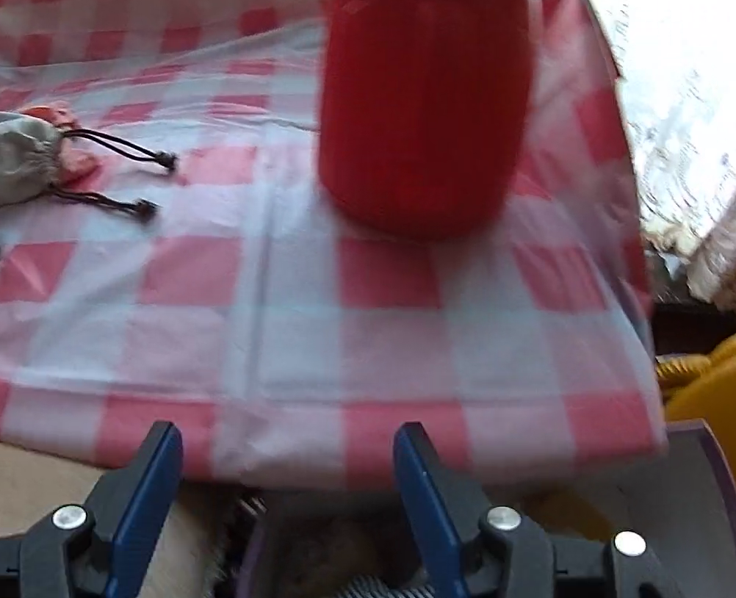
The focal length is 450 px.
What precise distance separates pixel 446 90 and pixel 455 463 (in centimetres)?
17.0

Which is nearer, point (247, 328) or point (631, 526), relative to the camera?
point (247, 328)

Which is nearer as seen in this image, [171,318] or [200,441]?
[200,441]

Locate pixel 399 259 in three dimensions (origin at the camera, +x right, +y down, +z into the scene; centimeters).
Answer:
(1.8, -2.3, 26.2)

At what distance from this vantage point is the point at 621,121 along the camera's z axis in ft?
0.897

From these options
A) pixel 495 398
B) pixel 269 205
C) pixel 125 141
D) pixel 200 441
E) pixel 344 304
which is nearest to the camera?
pixel 200 441

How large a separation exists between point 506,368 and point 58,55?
66.6 cm

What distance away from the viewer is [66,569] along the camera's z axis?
0.168 ft

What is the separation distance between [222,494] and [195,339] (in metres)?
0.080

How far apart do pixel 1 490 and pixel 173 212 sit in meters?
0.200

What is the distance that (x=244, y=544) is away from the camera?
0.184 metres

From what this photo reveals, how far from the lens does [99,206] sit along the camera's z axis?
0.271m

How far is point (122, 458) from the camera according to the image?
16.7 centimetres

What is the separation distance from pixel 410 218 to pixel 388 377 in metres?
0.098

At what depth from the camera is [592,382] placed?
0.221m

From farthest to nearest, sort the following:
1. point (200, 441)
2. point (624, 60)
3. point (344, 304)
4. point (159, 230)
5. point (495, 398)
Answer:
point (624, 60), point (159, 230), point (344, 304), point (495, 398), point (200, 441)

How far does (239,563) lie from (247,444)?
6.1 centimetres

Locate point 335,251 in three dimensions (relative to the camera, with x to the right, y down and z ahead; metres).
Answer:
(-0.019, -0.027, 0.261)

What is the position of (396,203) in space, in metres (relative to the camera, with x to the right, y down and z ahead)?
(0.017, -0.054, 0.253)

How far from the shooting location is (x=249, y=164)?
31.4 centimetres

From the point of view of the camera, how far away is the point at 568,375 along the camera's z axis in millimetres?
222

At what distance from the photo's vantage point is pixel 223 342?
211 mm

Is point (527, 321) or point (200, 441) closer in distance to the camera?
point (200, 441)
